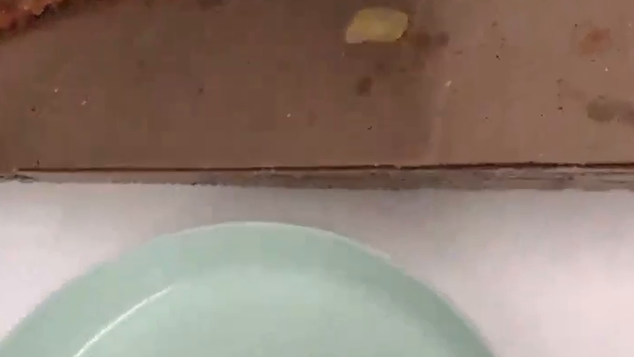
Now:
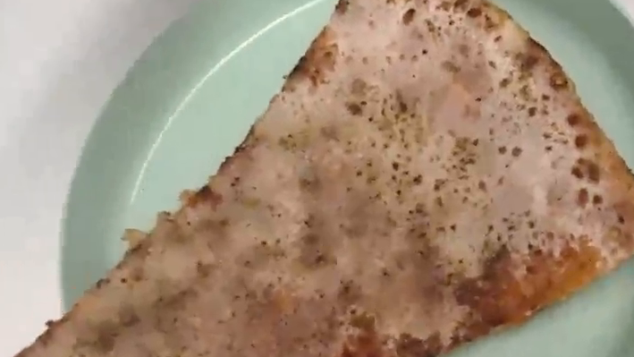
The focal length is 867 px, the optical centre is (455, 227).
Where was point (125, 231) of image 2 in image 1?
out of view
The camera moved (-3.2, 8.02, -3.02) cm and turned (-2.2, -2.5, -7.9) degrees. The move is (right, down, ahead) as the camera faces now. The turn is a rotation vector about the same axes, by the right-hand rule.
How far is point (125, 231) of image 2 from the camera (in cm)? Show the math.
Same point in image 1: out of view, so can't triangulate
Depth by eye ≈ 27.0 cm
